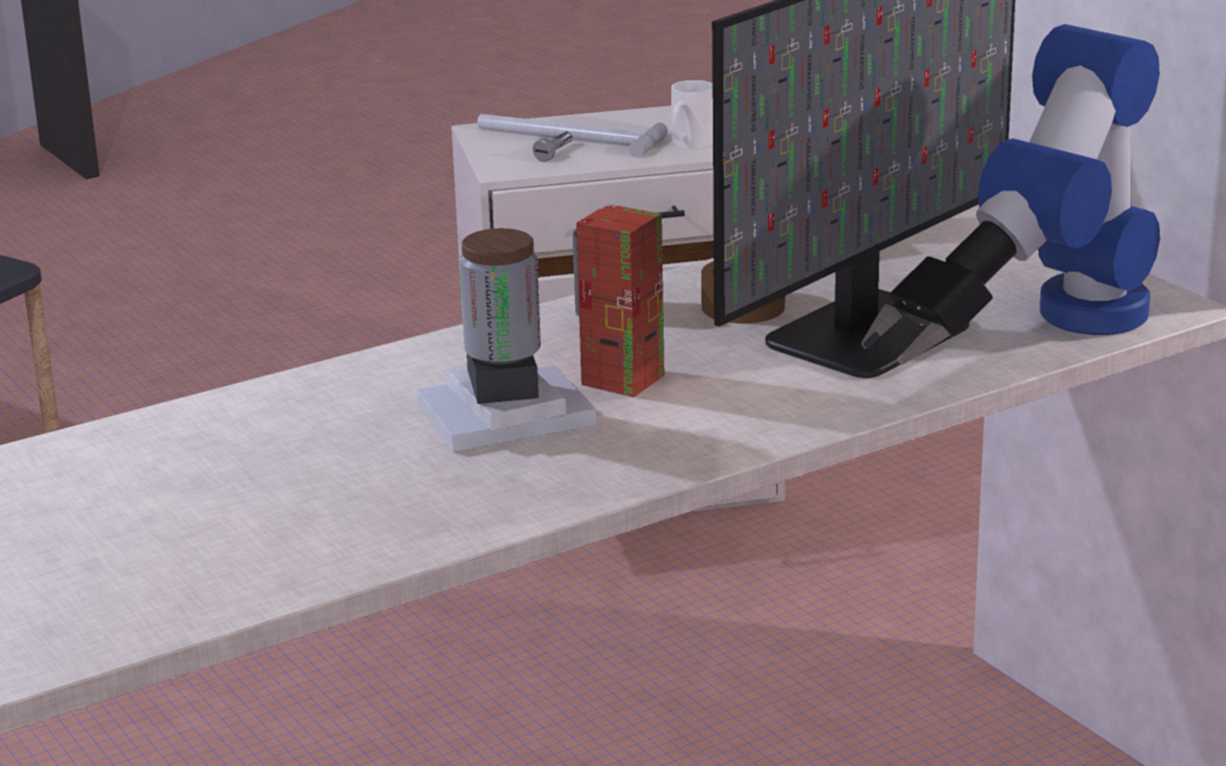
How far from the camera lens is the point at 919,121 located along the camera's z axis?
9.203ft

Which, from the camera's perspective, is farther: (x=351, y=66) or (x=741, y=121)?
(x=351, y=66)

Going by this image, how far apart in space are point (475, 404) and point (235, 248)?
2.83 meters

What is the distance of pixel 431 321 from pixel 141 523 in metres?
2.50

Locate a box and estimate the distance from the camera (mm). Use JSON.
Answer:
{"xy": [621, 299], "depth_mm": 2663}

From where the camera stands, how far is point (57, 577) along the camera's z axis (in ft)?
7.71

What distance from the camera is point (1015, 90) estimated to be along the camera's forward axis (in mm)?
3258

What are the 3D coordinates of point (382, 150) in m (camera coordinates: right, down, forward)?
(-0.584, -0.589, 5.945)

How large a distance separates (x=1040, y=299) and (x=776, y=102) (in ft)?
1.65

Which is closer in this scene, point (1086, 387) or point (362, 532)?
point (362, 532)

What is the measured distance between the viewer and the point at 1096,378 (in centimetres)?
278.6

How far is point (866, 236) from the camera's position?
2787 mm

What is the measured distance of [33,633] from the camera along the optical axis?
7.389ft

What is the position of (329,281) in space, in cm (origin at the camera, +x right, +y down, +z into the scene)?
(-62.3, -22.2, 514.6)

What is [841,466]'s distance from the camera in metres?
4.27

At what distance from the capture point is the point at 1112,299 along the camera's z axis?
2.85m

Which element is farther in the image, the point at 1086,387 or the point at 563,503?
the point at 1086,387

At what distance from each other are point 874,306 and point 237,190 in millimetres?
3124
